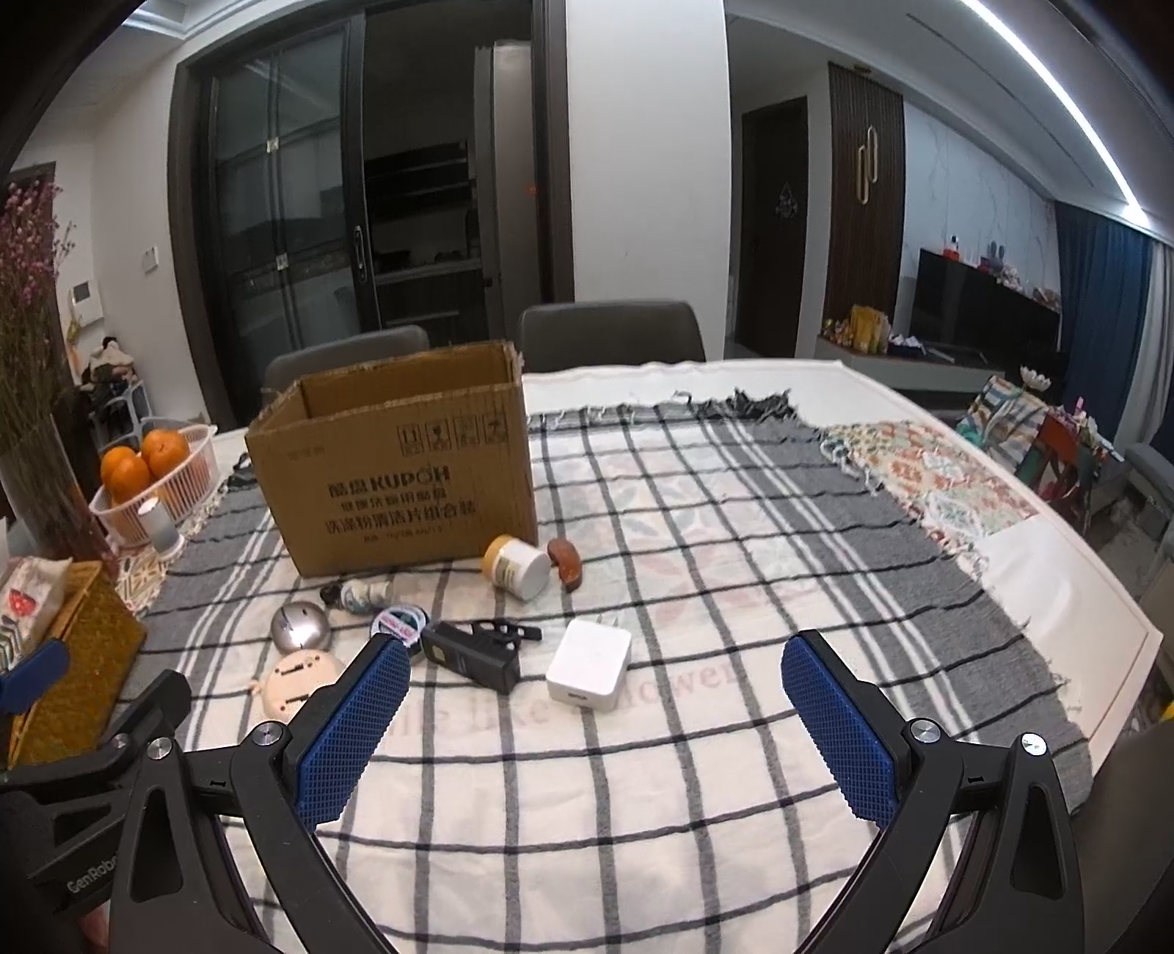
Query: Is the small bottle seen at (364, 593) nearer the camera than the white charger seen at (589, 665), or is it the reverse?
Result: The white charger
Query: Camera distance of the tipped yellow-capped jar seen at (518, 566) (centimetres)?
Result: 32.7 cm
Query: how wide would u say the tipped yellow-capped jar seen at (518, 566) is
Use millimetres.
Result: 54 mm
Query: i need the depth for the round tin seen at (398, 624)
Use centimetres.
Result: 30.1 cm
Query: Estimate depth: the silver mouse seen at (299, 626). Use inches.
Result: 11.1 in
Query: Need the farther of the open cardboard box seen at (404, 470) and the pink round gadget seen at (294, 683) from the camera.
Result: The open cardboard box
